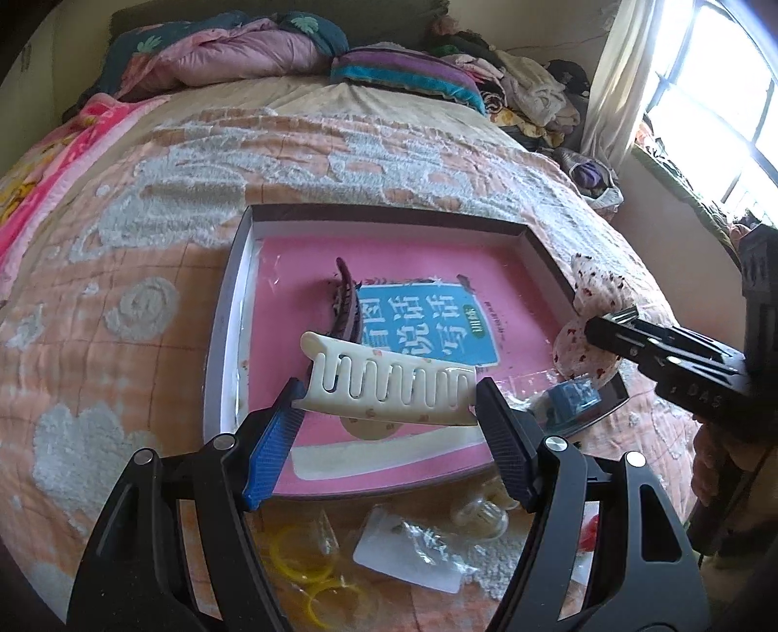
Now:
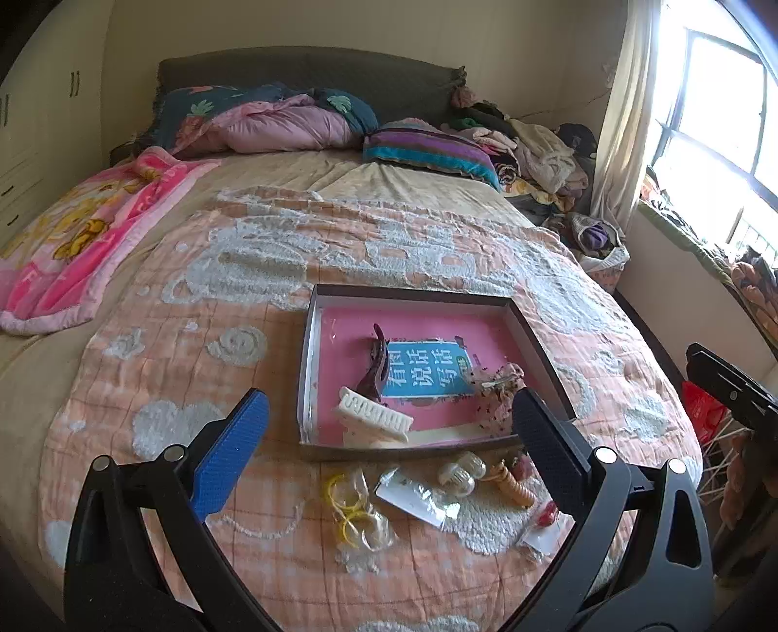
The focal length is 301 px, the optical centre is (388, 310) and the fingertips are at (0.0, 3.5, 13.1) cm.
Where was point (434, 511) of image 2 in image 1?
[447, 562]
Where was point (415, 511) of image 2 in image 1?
[419, 577]
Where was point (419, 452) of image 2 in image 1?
[421, 484]
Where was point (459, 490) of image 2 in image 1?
[488, 535]
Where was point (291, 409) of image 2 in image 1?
[200, 408]
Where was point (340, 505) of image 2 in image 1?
[298, 576]
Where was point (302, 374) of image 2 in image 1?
[216, 343]
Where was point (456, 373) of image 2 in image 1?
[465, 332]
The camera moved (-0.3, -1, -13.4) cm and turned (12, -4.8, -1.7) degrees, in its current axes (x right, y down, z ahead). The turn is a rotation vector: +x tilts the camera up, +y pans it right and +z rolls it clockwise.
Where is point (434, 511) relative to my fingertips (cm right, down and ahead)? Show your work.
In image 1: (447, 562)
Lens distortion: too large to triangulate
Depth: about 21.5 cm
Right of the camera: about 4.0 cm
Down from the camera: about 17.5 cm
From the fingertips = (right, down, depth) - fingertips = (4.0, 17.5, 21.5) - (0.0, 3.5, 13.1) = (4.0, 14.0, 8.4) cm
Between the fingers? no
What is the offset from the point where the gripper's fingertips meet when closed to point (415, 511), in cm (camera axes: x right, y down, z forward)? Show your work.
In image 1: (419, 577)
Lens distortion: too large to triangulate
Depth: about 21.0 cm
Right of the camera: about 2.3 cm
Down from the camera: about 16.9 cm
From the fingertips = (right, down, depth) - fingertips = (2.3, 16.9, 21.0) - (0.0, 3.5, 13.1) = (2.3, 13.4, 7.9) cm
Between the fingers? no
